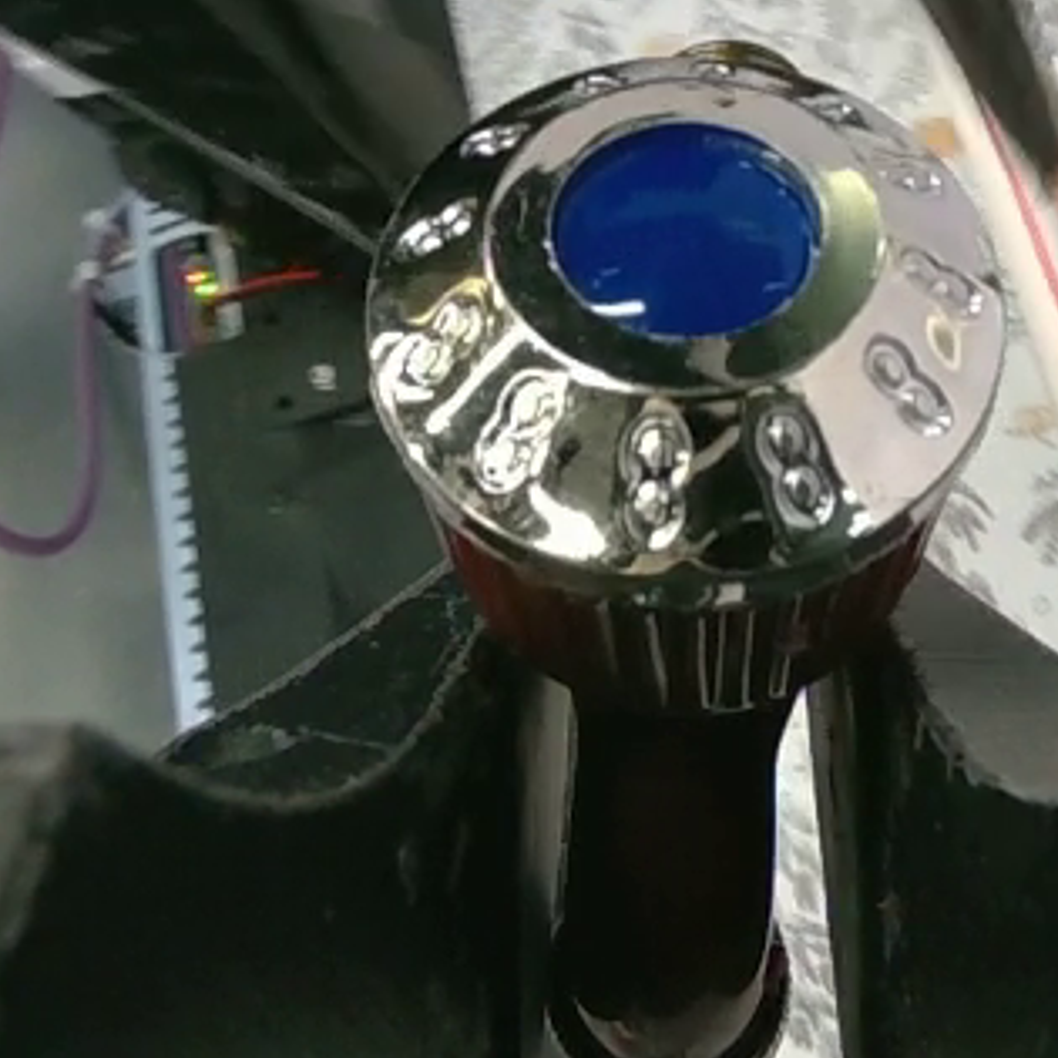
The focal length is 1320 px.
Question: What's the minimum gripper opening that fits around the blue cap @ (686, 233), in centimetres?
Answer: About 1.7 cm across.

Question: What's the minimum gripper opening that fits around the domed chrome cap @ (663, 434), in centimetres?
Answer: About 3.8 cm across.

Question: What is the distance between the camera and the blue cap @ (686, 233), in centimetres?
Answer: That's 8.1 cm.

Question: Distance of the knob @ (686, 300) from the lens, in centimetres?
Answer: Roughly 7.7 cm from the viewpoint.

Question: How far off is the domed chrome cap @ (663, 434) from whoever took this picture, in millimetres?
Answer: Estimated at 73 mm.

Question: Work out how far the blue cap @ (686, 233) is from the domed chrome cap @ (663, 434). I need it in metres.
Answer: About 0.014 m.

